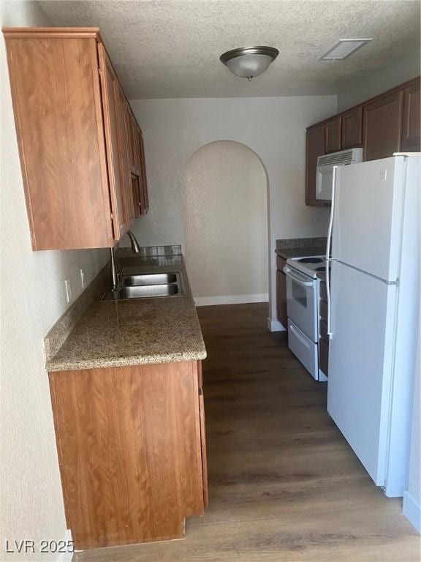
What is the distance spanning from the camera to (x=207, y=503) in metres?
1.95

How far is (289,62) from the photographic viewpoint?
2943 millimetres

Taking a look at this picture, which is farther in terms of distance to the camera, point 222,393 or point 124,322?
point 222,393

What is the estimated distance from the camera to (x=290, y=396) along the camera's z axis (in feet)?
10.4

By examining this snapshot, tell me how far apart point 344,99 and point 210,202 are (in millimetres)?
2195

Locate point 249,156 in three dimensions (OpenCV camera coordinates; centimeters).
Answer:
(53, -167, 547)

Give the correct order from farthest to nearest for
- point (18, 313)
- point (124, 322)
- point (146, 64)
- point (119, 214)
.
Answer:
point (146, 64)
point (124, 322)
point (119, 214)
point (18, 313)

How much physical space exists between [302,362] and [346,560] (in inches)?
78.6

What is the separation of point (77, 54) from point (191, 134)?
8.76ft

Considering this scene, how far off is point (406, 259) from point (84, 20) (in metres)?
1.99

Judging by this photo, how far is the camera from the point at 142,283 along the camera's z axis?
3.49 m

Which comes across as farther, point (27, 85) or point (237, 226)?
point (237, 226)

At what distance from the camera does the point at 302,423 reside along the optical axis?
2812 millimetres

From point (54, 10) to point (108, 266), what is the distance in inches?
77.4

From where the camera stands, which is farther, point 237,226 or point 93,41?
point 237,226

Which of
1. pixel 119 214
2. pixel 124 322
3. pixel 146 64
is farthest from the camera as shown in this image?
pixel 146 64

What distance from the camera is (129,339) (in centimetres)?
193

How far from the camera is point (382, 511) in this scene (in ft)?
6.64

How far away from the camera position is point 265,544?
1.87 meters

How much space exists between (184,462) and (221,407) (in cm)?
122

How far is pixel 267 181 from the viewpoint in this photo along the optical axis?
432 cm

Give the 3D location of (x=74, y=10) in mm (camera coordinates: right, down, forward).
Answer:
(-655, -1304, 1959)

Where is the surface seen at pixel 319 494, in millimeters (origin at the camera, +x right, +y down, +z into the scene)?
(577, 1132, 2156)
